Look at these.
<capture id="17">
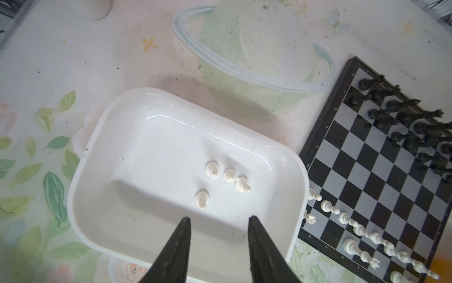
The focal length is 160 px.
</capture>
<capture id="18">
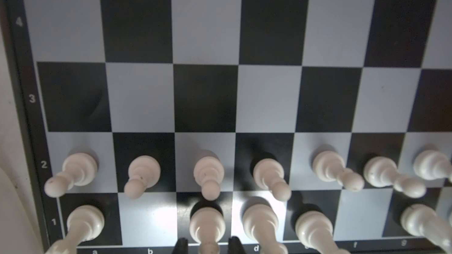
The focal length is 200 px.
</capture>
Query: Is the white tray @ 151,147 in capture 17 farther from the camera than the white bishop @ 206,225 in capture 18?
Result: Yes.
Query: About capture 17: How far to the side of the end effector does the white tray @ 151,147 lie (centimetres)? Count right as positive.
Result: -10
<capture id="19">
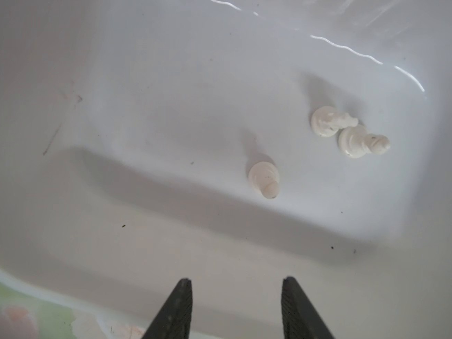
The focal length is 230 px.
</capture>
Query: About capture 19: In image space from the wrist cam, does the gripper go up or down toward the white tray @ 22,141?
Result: up
